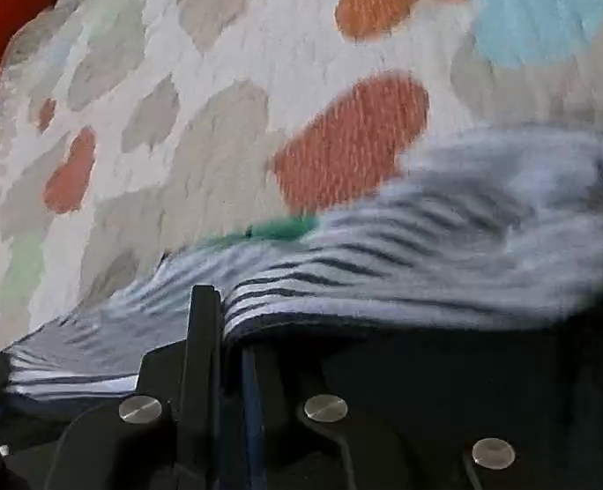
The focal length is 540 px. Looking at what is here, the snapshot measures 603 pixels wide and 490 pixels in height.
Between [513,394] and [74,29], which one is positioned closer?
[513,394]

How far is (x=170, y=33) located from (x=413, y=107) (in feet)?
0.863

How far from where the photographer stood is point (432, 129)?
227 mm

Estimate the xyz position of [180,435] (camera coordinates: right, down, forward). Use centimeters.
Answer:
(-1.8, 3.1, 8.1)

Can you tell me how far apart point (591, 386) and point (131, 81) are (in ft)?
1.360

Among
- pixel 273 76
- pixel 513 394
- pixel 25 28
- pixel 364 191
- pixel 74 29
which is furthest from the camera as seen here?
pixel 25 28

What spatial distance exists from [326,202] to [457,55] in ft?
0.301

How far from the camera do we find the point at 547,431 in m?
0.147

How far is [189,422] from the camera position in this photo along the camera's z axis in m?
0.084

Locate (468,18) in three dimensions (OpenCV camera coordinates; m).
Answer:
(0.080, -0.100, 0.226)

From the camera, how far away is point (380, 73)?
255 mm

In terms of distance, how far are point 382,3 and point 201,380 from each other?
9.27 inches

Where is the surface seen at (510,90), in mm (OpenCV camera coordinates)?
(88, -60, 206)

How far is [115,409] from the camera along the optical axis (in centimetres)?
8.0

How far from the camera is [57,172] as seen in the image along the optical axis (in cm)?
47.5

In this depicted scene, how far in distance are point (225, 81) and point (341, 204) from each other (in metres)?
0.143

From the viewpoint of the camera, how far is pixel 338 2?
28.8 centimetres

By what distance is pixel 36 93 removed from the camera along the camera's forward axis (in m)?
0.574

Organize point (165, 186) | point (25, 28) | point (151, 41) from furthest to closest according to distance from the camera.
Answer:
point (25, 28) > point (151, 41) > point (165, 186)

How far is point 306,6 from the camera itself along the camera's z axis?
1.008 ft

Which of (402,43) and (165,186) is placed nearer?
(402,43)

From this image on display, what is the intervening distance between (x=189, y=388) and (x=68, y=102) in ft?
1.607

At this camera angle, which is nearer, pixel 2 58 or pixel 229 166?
pixel 229 166
